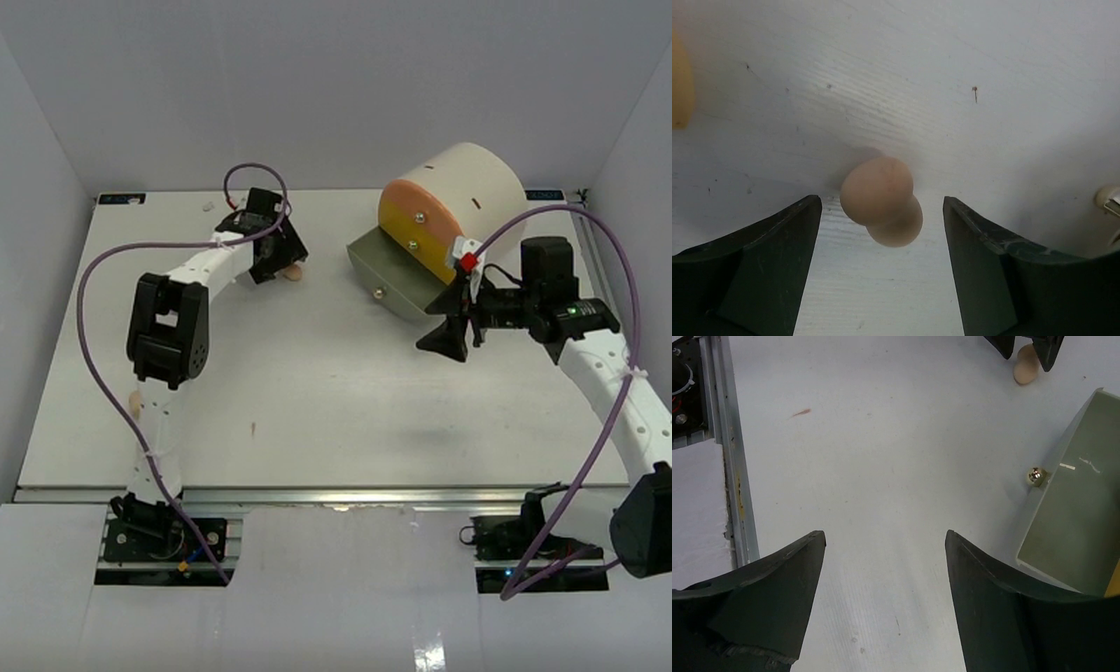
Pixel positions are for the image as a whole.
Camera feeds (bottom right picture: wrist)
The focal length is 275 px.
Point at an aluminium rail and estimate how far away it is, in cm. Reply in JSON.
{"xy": [731, 476], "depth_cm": 41.6}
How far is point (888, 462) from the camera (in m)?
0.40
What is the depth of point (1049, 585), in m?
0.08
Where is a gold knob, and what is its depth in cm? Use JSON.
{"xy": [1034, 475], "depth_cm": 30.6}
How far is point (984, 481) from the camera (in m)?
0.38
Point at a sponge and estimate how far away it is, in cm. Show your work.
Pixel: (1027, 369)
Edge pixels: (1016, 362), (1039, 368)
Size in pixels = sqrt((1039 - 1016)^2 + (368 - 362)^2) = 24 px
Physical size: about 3.4 cm
Distance from the camera = focal length * physical size / size in pixels = 275 * 3.4 / 24 = 39.0 cm
